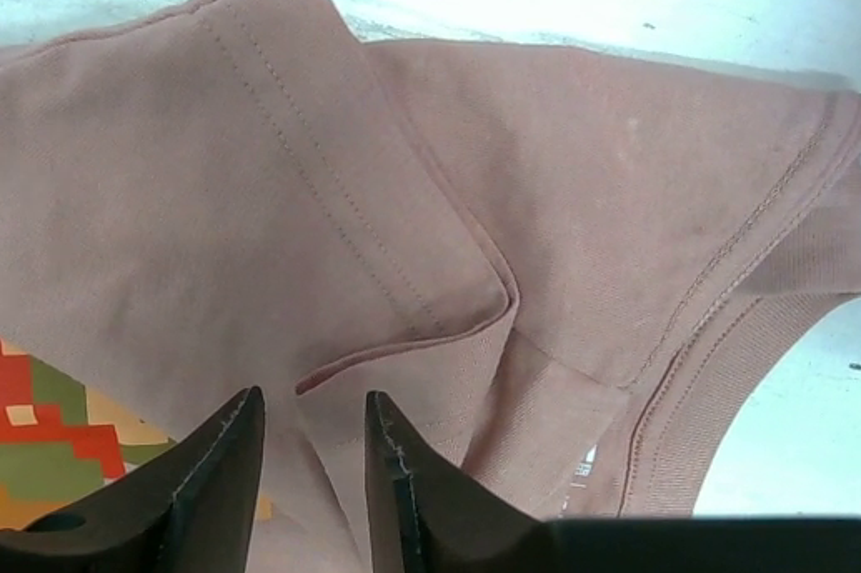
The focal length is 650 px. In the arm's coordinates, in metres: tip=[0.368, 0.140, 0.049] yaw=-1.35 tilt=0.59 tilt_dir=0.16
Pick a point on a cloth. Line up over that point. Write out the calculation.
Cloth: at (563, 249)
Spot straight below the gripper: (313, 385)
Offset right in the picture ≈ 0.060 m
Offset up in the picture ≈ 0.034 m
Picture right, in the arm's axes = (cos(yaw), sin(yaw)) = (cos(-1.35), sin(-1.35)) = (0.219, -0.976)
Picture up, in the arm's axes = (-sin(yaw), cos(yaw)) = (0.976, 0.219)
Move = offset right × picture right + offset up × picture up = 0.060 × (0.219, -0.976) + 0.034 × (0.976, 0.219) = (0.046, -0.051) m
New position = tip + move = (0.368, 0.140) + (0.046, -0.051) = (0.414, 0.089) m
Length of the move = √(0.046² + (-0.051)²) = 0.069 m
Lined up before the move (within 0.02 m)? 0.069 ≥ 0.02, so no
